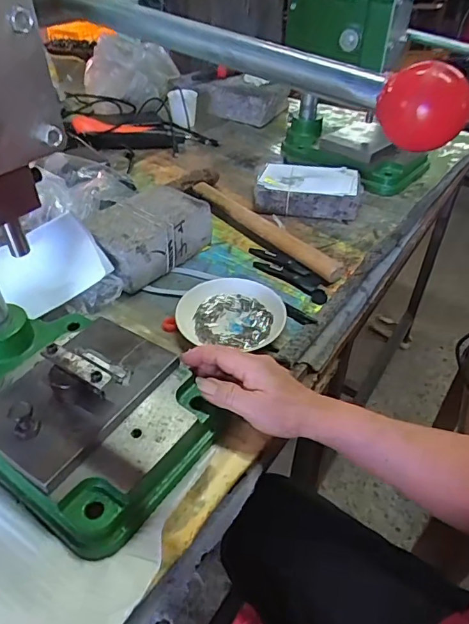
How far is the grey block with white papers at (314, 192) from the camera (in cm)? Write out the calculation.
Edges: (253, 190), (362, 196)
Physical span ≈ 17.0 cm
Apparent span = √((362 - 253)² + (196 - 190)²) = 109 px
Focal length ≈ 460 px
Distance = focal length · physical span / apparent span = 460 · 17.0 / 109 = 71.7 cm
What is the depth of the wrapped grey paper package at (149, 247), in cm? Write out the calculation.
Edges: (108, 257), (204, 201)
Physical span ≈ 14.5 cm
Apparent span = √((204 - 108)² + (257 - 201)²) = 111 px
Distance = focal length · physical span / apparent span = 460 · 14.5 / 111 = 60.1 cm
